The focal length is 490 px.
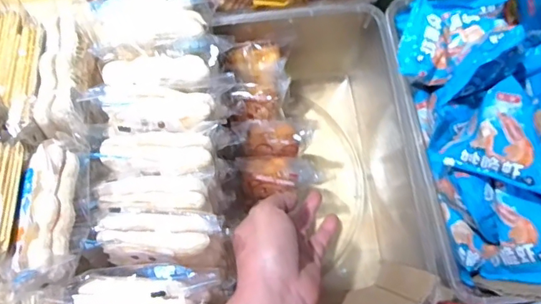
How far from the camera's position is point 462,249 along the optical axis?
426mm

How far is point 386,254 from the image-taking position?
566 millimetres

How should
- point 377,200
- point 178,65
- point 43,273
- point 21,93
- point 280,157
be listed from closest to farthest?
1. point 43,273
2. point 21,93
3. point 178,65
4. point 280,157
5. point 377,200

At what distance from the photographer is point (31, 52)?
0.374 m

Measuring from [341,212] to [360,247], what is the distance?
4.4 cm

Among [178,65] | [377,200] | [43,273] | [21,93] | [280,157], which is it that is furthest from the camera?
[377,200]

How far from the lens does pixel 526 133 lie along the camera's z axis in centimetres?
37.8

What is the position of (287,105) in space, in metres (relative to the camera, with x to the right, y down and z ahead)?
(0.019, -0.057, 0.608)

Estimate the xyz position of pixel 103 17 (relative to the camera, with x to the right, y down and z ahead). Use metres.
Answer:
(-0.150, -0.122, 0.434)

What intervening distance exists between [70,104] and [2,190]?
0.082 m

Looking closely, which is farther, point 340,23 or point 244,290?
point 340,23

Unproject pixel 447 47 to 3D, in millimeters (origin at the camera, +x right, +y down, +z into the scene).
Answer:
(157, -93, 449)

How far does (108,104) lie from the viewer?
395 mm

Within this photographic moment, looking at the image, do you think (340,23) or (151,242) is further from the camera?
(340,23)

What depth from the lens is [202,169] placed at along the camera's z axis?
1.269ft

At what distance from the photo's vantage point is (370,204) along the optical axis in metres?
0.578

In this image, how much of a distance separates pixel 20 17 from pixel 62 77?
6.6cm

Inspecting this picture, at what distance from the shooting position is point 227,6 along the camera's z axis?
49.2 centimetres

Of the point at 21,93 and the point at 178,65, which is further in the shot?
the point at 178,65

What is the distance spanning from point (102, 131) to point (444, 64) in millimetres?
304

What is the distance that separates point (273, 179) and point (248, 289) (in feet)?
0.512

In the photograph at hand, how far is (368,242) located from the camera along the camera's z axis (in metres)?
0.576
